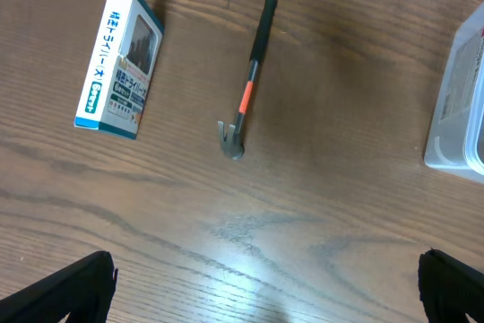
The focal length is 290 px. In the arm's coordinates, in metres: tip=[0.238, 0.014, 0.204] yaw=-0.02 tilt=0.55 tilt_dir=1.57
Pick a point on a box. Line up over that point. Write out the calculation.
Box: at (131, 31)
Spot straight below the gripper: (275, 213)
Gap right in the picture ≈ -0.133 m
Gap up in the picture ≈ 0.166 m
Picture right, in the arm's axes = (cos(yaw), sin(yaw)) = (cos(-0.02), sin(-0.02)) = (1.000, -0.020)
Picture up, in the arm's axes = (-sin(yaw), cos(yaw)) = (0.020, 1.000)
Move = gap right × picture right + gap up × picture up = -0.133 × (1.000, -0.020) + 0.166 × (0.020, 1.000) = (-0.130, 0.169) m
Target = tip + move = (0.238, 0.014) + (-0.130, 0.169) = (0.108, 0.183) m
Distance to move = √((-0.130)² + 0.169²) = 0.213 m
Lined up already (within 0.02 m)? 0.213 ≥ 0.02, so no
